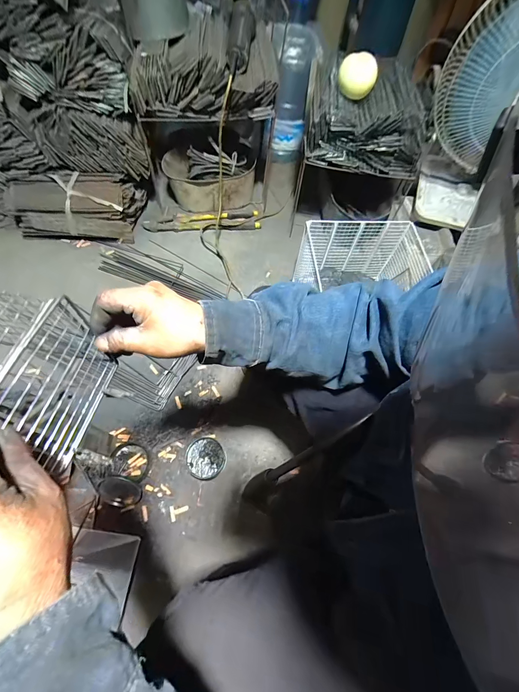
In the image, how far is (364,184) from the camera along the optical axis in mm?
1011

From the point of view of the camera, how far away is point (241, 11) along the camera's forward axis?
2.426ft

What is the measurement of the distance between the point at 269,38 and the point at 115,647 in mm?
1223

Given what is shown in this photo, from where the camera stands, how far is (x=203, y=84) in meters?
0.775

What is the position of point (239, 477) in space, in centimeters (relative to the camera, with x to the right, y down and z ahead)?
(-5.1, 32.9, 75.2)

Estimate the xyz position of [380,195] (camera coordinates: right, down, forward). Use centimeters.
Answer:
(43.5, -54.3, 107.4)

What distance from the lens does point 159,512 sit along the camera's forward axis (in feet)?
2.330

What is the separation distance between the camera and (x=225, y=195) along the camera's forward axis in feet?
3.493

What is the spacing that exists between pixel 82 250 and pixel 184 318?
94.3cm

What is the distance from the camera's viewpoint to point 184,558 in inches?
26.47

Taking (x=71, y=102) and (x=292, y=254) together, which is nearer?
(x=71, y=102)

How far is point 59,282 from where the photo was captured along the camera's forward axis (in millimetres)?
949

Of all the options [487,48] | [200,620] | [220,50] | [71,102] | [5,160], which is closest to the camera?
[200,620]

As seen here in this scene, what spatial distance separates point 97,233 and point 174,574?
99.9cm

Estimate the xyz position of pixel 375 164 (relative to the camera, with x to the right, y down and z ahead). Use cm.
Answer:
(32.6, -51.0, 83.6)

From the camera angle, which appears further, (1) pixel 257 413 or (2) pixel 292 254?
(2) pixel 292 254

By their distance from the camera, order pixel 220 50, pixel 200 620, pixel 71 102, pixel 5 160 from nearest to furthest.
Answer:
pixel 200 620 → pixel 220 50 → pixel 71 102 → pixel 5 160

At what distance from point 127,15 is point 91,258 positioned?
64.1 cm

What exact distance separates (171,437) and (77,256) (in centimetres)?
69.7

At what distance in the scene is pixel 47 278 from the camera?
94.1cm

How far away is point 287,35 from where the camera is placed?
2.823ft

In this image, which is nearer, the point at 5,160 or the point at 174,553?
the point at 174,553

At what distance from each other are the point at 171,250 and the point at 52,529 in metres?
1.002
